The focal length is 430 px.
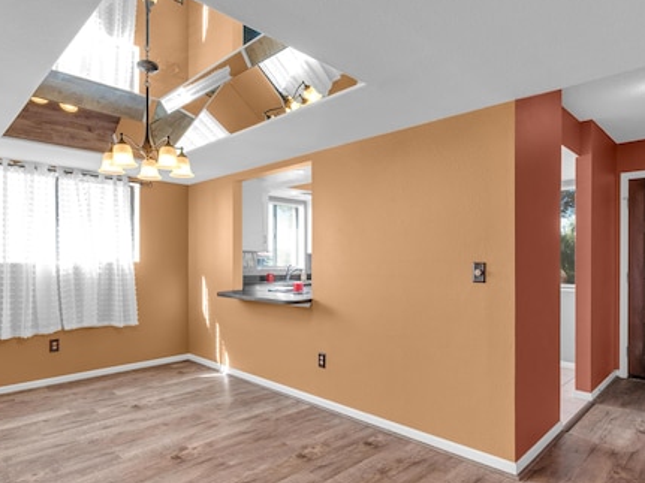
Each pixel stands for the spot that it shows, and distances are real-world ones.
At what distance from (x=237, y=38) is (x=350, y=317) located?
2.19 meters

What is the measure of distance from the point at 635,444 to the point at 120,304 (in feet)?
15.6

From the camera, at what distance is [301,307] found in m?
3.87

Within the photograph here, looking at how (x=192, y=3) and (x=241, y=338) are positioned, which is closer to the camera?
(x=192, y=3)

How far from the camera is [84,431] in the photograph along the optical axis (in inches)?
124

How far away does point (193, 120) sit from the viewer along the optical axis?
11.5 feet

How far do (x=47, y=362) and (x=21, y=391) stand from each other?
12.8 inches

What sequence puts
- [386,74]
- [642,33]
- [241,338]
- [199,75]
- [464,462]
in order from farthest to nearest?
[241,338] > [199,75] > [464,462] > [386,74] > [642,33]

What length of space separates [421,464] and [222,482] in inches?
48.0

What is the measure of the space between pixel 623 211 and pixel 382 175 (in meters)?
2.98

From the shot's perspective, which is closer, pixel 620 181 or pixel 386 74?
pixel 386 74

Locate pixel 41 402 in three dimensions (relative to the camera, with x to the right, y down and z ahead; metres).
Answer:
(-2.53, 1.45, 3.77)

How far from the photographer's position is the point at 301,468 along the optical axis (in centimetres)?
259

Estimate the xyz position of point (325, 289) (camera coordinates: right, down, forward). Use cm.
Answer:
(2, 42, 370)

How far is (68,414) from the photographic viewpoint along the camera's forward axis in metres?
3.48

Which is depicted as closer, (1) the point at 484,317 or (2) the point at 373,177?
(1) the point at 484,317

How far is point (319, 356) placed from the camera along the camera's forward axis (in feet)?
12.2

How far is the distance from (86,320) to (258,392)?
1991mm

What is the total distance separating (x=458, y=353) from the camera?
9.25 ft

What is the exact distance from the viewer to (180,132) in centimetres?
359

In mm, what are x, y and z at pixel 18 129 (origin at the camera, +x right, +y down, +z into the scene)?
(-2396, -878, 3402)

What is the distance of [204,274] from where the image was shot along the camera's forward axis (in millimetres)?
5163

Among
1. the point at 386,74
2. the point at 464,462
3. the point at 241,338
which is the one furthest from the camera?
the point at 241,338
